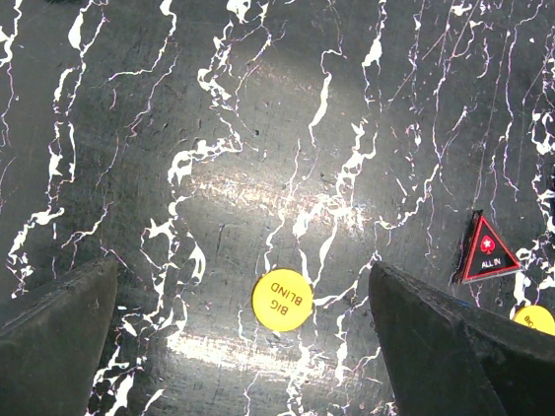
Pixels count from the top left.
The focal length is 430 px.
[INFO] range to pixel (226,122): 33.6 cm
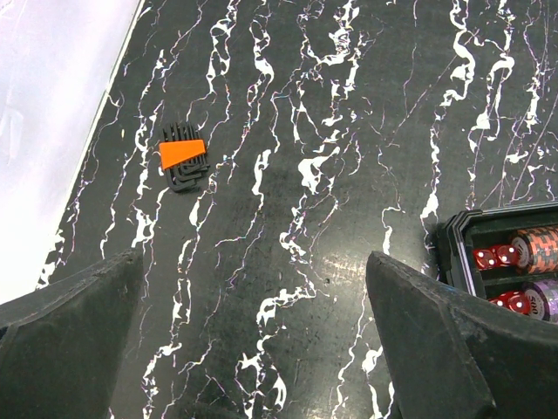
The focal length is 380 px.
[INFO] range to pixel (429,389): 9.8 cm
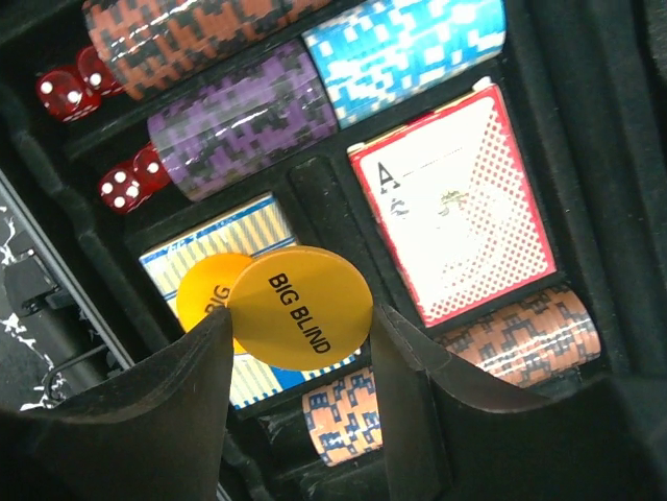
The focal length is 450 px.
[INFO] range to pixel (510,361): 20.9 cm
